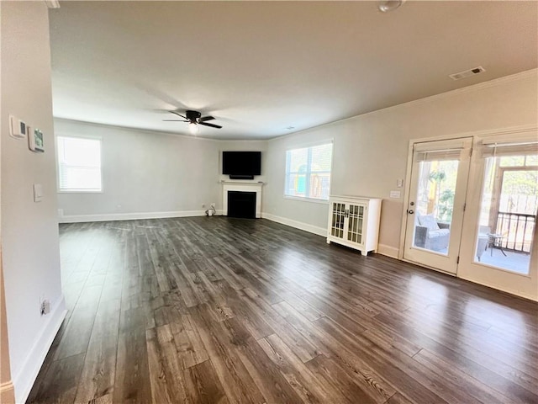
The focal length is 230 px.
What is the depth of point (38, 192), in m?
1.629
